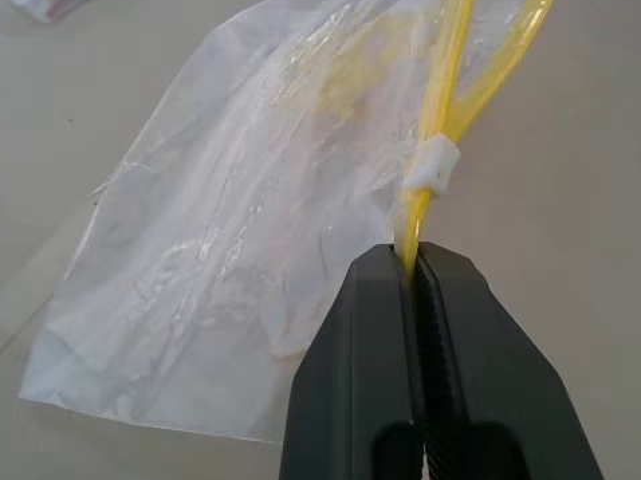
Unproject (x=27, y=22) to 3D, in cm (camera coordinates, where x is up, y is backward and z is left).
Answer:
(15.5, -38.0, 20.8)

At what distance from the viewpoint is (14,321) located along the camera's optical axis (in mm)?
215

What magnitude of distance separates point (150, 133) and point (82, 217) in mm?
50

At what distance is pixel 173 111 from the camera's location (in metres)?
0.257

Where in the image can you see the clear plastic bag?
[260,188]

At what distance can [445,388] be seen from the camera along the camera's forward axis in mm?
64

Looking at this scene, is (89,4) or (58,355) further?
(89,4)

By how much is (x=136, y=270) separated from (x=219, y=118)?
77 millimetres

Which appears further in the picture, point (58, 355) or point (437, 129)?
point (58, 355)

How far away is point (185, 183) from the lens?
0.225 m

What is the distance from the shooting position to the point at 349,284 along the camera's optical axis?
7.8cm

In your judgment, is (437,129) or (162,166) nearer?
(437,129)

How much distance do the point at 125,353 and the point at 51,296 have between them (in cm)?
5.2

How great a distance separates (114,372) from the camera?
0.183 m

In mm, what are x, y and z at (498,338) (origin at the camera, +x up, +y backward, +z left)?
(-13, -67, -23)

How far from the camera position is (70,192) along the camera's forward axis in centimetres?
25.0

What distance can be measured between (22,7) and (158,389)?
1.169 feet

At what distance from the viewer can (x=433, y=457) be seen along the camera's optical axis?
0.069 meters
